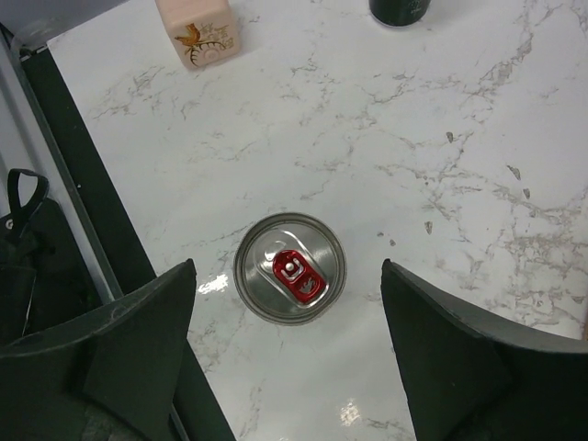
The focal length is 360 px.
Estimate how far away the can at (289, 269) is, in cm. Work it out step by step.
Physical size ~ 5.1 cm
Endpoints: (289, 213), (289, 324)
Size in pixels = 324 - 213 = 111 px
Distance = focal length * physical size / size in pixels = 360 * 5.1 / 111 = 16.5 cm
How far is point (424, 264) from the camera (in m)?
0.292
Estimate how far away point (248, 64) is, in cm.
34.1
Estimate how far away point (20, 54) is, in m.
0.367
